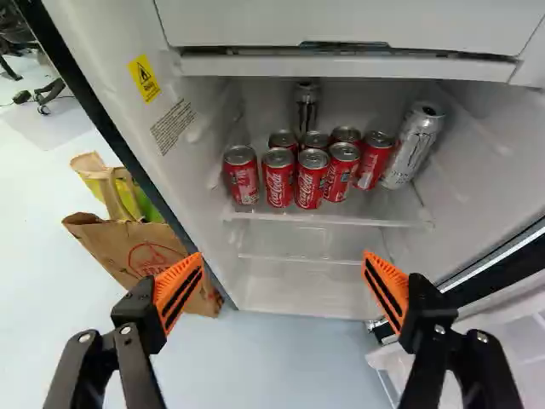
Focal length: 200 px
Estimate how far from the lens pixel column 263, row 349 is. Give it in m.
It's 0.561m away.
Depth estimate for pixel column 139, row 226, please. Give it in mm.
I'd say 481mm.
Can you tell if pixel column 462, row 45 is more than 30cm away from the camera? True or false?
false
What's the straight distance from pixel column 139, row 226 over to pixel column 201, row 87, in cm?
I get 36.7cm.
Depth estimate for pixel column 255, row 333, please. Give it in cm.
About 58.8cm from the camera.
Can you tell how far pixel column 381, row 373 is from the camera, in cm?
I'd say 52.0cm.
